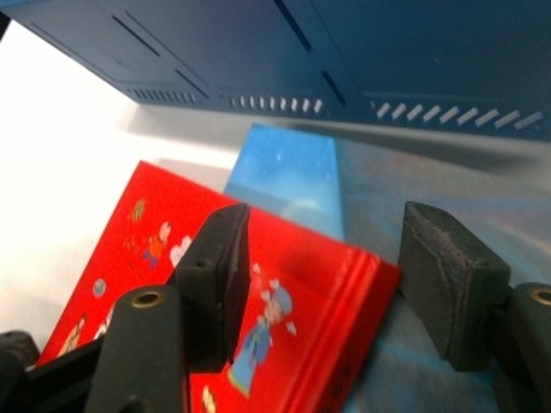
For this image, determine the depth of the point at (186, 138). (Unit: inches) Roughly is fine. Answer: The camera is 9 inches from the point at (186, 138).
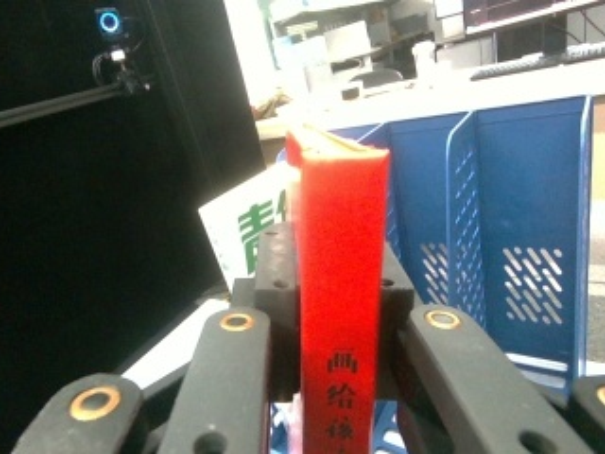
For this image, determine the depth of the point at (138, 275). (Unit: inches) Roughly is fine. Answer: The camera is 60 inches from the point at (138, 275).
